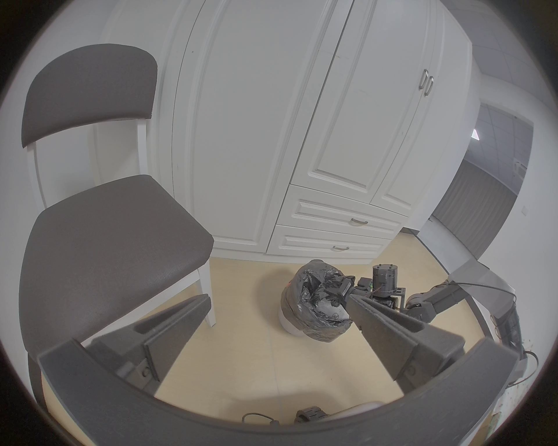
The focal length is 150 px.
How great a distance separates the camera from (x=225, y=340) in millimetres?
432

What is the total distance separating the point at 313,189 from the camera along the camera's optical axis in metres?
0.543

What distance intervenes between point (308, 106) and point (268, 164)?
0.703 ft

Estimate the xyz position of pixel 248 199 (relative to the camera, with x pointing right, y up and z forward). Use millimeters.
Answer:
(-109, 86, 528)

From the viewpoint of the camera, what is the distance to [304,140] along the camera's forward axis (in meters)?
0.427

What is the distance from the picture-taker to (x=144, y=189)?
277mm

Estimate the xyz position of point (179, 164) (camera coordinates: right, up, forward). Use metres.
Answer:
(-0.320, 0.188, 0.410)

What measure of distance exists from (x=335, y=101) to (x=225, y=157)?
37.6 centimetres

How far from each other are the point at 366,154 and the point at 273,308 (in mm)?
715

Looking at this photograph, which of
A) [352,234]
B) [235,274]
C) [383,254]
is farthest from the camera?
[383,254]

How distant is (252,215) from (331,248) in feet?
1.525

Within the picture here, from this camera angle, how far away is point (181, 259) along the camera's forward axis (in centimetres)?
18.5

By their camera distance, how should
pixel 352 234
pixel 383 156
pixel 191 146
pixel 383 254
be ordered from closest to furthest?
pixel 191 146
pixel 383 156
pixel 352 234
pixel 383 254

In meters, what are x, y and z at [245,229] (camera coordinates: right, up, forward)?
(-0.138, -0.026, 0.611)

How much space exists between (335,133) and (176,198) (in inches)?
23.21

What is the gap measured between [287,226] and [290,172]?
0.772 feet

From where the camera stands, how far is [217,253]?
2.229ft

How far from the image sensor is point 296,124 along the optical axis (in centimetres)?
39.4

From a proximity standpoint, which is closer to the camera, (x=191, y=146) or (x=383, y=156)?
(x=191, y=146)

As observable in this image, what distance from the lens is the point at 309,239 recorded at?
705 millimetres

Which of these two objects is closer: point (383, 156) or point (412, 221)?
point (383, 156)

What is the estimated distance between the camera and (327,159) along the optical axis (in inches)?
18.76

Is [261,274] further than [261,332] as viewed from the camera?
Yes
